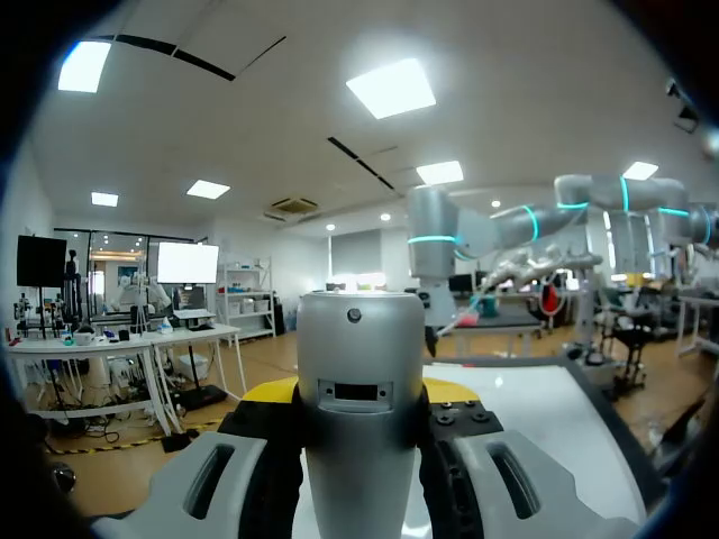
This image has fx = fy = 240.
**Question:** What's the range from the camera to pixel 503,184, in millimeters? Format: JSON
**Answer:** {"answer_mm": 3316}

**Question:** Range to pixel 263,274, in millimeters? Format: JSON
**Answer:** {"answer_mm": 5013}

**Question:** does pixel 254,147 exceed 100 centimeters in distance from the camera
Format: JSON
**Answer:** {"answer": true}

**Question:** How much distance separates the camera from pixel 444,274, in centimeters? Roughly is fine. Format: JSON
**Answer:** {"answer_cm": 45}

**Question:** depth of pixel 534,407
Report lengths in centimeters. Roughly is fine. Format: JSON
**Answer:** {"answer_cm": 39}

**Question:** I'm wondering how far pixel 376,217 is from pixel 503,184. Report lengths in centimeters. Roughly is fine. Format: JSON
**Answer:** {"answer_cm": 266}

